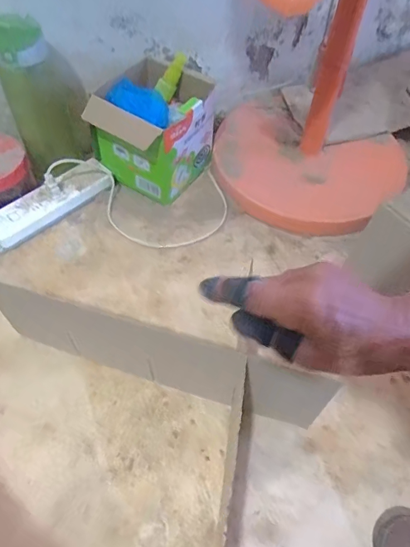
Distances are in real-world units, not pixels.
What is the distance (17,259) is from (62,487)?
0.312m

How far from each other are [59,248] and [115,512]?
35.1cm

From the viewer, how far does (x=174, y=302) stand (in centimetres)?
55.4

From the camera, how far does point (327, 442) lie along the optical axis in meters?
0.451

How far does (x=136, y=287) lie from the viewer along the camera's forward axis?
56.5 centimetres

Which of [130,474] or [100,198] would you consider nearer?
[130,474]

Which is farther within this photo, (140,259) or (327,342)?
(140,259)

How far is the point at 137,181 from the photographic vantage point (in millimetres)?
654

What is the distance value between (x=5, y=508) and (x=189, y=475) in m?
0.177

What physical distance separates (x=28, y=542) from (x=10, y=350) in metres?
0.210

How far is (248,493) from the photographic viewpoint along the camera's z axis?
0.420 meters

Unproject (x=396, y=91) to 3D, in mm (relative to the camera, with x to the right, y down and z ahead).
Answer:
(342, -325, 755)

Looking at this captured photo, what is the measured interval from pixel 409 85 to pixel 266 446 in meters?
0.671

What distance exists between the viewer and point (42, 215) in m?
0.608

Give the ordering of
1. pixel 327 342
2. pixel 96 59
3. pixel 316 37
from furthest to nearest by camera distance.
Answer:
pixel 316 37 → pixel 96 59 → pixel 327 342

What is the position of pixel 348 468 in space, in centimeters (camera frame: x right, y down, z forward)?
(14.8, 20.2, 43.8)

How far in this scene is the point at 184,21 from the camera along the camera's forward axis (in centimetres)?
66.7

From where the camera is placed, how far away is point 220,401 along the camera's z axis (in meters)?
0.474

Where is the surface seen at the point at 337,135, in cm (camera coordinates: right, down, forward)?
(23.2, -24.3, 74.3)

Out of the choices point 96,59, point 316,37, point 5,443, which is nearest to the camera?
point 5,443

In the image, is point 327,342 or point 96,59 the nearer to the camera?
point 327,342

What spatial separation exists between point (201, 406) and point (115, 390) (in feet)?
0.329

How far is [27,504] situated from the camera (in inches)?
15.95
